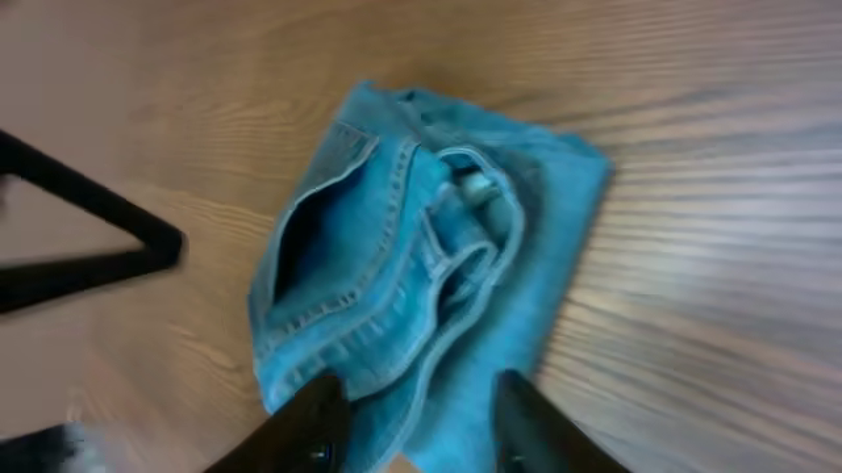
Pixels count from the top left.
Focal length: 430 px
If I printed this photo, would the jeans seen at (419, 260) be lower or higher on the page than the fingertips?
Higher

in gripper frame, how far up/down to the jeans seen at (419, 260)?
31 mm down

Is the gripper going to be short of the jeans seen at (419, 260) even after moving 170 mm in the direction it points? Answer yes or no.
No

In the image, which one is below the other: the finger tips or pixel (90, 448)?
Pixel (90, 448)

